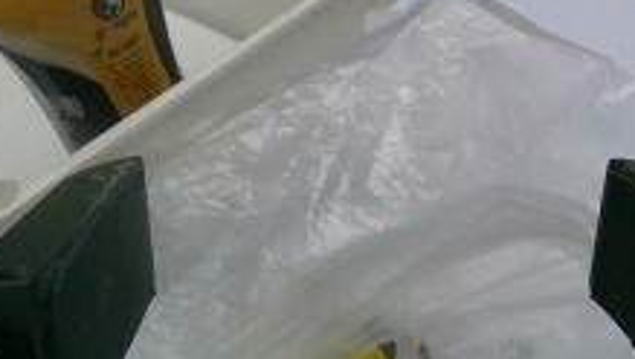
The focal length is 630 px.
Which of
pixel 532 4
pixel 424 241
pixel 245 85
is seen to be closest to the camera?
pixel 424 241

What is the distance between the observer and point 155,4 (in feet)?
0.694

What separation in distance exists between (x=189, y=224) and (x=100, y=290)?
8.8cm

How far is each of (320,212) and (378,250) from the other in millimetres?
20

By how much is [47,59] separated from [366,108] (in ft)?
0.332

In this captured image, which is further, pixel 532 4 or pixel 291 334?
pixel 532 4

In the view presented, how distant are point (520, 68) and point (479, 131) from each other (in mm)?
33

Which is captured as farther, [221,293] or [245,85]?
[245,85]

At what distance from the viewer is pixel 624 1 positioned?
0.339 metres

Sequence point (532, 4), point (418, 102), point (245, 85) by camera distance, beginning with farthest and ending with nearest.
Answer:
point (532, 4) → point (245, 85) → point (418, 102)

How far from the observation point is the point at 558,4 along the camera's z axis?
1.146 feet

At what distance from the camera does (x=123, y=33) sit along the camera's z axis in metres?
0.200

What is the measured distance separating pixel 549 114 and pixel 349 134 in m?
0.076

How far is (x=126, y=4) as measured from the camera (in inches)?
7.71

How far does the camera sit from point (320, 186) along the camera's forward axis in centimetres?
16.4

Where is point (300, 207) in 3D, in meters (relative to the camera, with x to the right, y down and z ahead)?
(-0.004, 0.007, 0.162)

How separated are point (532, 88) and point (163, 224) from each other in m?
0.122

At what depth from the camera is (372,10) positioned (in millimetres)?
265

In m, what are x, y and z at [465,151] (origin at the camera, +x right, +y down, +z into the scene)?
(0.043, -0.008, 0.180)

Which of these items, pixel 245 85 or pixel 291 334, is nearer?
pixel 291 334

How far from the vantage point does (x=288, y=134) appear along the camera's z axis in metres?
0.173

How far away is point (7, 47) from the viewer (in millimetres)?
196

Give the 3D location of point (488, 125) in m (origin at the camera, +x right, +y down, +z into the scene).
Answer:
(0.052, -0.016, 0.188)
